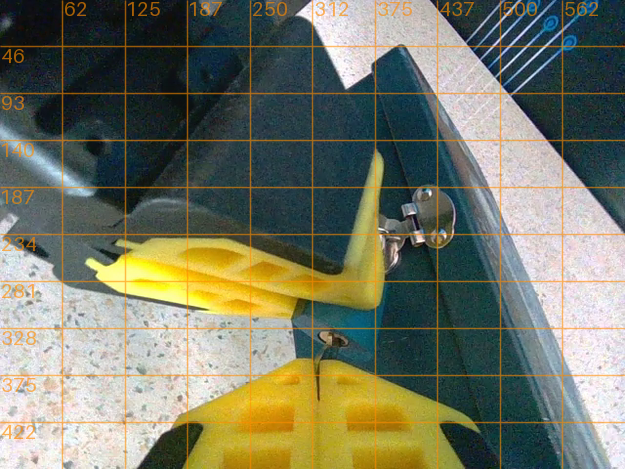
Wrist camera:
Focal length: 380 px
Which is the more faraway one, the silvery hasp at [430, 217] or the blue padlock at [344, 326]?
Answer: The silvery hasp.
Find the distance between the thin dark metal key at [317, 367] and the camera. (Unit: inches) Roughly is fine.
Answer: 3 inches.
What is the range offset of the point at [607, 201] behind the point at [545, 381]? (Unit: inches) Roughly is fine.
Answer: 16 inches.
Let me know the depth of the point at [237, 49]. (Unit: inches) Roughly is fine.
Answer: 3 inches.
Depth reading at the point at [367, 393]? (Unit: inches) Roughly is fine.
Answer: 3 inches.
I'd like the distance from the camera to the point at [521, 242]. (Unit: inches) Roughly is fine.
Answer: 14 inches.
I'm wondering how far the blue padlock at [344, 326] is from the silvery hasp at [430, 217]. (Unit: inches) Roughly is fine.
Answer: 2 inches.
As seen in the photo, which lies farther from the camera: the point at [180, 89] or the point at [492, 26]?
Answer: The point at [492, 26].
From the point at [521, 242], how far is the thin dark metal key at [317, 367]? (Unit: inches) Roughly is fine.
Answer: 13 inches.
